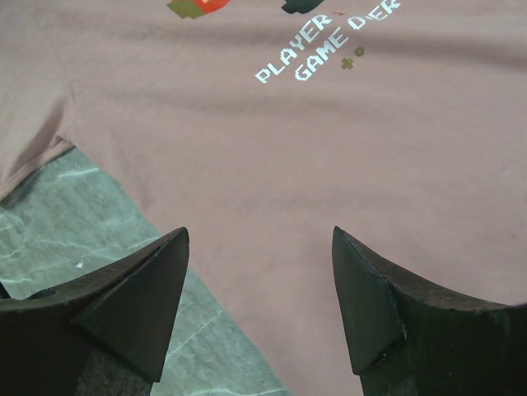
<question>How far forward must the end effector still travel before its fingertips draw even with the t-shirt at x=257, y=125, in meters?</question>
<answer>0.144 m</answer>
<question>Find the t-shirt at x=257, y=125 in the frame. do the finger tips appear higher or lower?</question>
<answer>lower</answer>
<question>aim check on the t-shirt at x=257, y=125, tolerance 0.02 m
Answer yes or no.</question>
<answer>no</answer>
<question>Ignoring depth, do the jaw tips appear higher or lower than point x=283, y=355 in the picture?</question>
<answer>higher</answer>
